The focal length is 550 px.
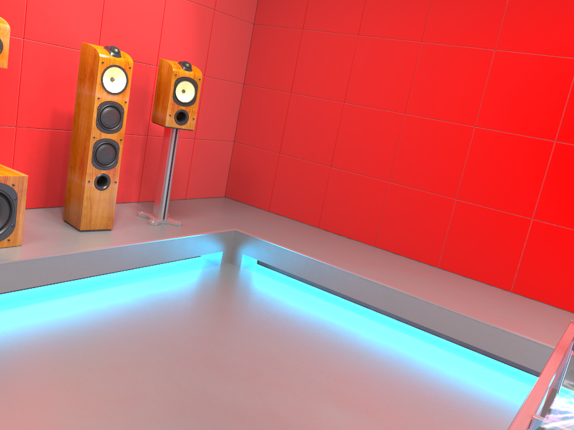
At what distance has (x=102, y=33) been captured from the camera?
11.4ft

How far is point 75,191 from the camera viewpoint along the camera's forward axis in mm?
3141

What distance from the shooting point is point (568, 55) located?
335 centimetres

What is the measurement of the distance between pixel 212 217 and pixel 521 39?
239 centimetres

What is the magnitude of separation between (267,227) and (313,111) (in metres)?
1.01

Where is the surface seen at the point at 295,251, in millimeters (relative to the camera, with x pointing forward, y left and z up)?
(3590, -54, -237)

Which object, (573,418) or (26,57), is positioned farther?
(26,57)

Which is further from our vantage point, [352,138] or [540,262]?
[352,138]

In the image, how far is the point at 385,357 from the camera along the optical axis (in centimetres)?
286

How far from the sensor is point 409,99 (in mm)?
3920

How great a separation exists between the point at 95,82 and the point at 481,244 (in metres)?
2.62

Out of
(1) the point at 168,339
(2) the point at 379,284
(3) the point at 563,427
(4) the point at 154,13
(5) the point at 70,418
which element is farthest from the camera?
(4) the point at 154,13

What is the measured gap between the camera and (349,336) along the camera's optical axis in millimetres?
3040

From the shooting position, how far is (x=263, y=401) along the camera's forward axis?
2.23 meters

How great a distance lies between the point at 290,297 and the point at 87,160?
1463 mm

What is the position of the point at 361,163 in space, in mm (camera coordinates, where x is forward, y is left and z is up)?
(4160, -558, 386)

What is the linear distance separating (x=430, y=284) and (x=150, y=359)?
1840 mm

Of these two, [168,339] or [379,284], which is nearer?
[168,339]

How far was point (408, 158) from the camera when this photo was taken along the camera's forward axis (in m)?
3.95

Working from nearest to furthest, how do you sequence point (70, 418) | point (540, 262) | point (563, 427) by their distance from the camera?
point (563, 427) < point (70, 418) < point (540, 262)

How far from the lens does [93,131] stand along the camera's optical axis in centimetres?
301

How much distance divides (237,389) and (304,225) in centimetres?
224

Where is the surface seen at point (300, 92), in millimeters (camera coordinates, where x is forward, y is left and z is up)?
(4414, -106, 981)
